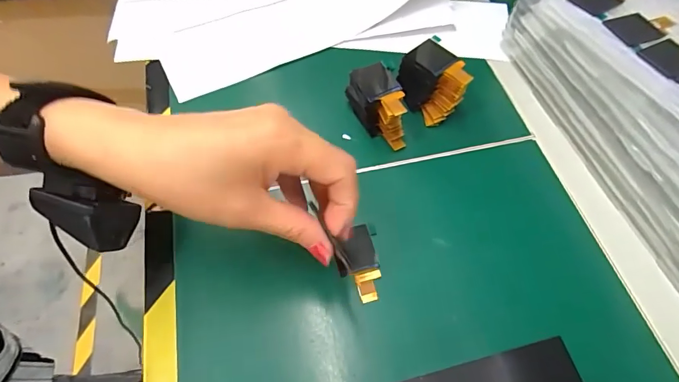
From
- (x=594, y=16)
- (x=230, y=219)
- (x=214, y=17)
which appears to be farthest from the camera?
(x=214, y=17)

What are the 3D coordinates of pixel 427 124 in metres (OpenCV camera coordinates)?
(0.072, -0.055, 0.327)

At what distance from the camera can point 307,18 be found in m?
0.422

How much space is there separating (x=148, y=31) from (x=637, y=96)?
0.403 meters

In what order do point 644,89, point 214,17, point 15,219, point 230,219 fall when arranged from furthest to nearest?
point 15,219 → point 214,17 → point 644,89 → point 230,219

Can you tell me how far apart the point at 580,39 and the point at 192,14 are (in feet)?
1.114

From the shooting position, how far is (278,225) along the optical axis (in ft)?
0.661

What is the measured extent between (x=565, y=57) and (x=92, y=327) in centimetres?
111.3

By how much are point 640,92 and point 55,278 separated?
1267 millimetres

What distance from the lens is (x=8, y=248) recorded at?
1.037m

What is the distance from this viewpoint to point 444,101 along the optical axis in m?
0.316

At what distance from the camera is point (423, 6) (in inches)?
15.46

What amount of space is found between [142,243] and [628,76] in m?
1.111

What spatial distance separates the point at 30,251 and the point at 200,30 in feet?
3.293

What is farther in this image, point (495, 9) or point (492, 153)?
point (495, 9)

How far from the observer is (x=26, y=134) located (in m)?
0.201

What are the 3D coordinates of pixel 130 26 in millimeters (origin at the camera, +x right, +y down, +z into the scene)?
(-199, -157, 380)

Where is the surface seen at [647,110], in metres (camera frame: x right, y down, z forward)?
(0.199, -0.052, 0.259)

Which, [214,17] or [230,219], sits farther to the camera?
[214,17]

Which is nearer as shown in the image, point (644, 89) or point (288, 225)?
point (288, 225)

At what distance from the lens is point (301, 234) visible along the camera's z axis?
0.207 meters

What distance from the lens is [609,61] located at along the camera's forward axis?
0.895 feet

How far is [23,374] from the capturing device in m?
0.282
